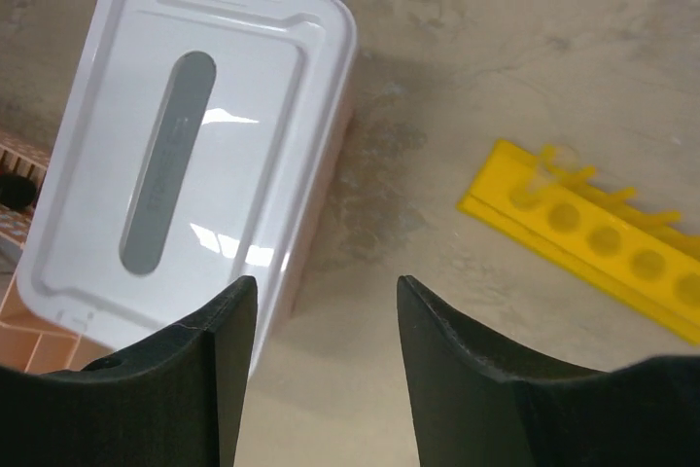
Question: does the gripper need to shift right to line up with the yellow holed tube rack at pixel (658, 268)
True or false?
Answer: True

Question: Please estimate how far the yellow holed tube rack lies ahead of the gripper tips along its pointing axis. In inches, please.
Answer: 3.4 in

